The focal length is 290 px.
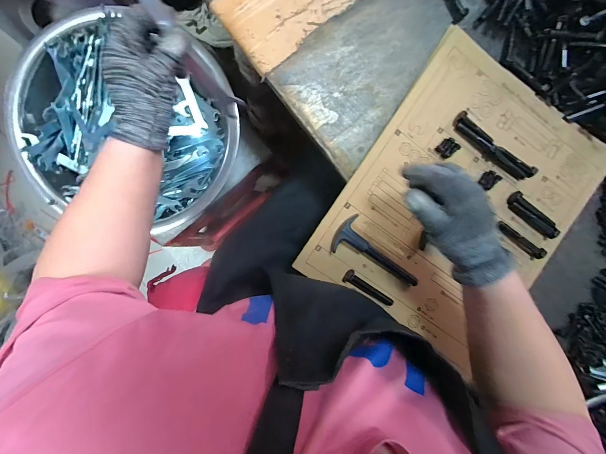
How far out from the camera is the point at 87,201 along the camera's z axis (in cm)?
27.6

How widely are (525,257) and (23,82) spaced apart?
793mm

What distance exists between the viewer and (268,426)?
0.17 meters

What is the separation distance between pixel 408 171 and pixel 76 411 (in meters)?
0.31

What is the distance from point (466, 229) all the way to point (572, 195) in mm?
277

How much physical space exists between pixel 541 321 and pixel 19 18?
114.8 centimetres

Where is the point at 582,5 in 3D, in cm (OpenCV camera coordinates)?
(34.5, -27.4, 35.8)

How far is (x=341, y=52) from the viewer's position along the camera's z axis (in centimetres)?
38.0

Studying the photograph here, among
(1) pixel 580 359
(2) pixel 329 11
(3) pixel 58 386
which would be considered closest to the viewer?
(3) pixel 58 386

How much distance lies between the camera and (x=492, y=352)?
305mm

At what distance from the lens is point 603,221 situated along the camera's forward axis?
446mm

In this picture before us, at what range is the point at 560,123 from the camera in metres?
0.41

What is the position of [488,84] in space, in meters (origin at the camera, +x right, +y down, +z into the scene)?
(0.250, -0.193, 0.391)

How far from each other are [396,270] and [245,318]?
23.5 centimetres

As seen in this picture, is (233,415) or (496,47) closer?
(233,415)

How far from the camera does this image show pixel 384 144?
0.38 meters

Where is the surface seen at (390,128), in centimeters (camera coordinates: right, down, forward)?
(11.6, -13.0, 38.3)

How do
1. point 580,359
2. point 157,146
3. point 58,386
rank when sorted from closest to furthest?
point 58,386 < point 157,146 < point 580,359

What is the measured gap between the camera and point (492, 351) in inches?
11.96

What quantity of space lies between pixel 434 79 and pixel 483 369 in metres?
0.36

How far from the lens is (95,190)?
27.7 centimetres

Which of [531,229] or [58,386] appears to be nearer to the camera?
[58,386]

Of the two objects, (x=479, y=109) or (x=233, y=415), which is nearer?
(x=233, y=415)
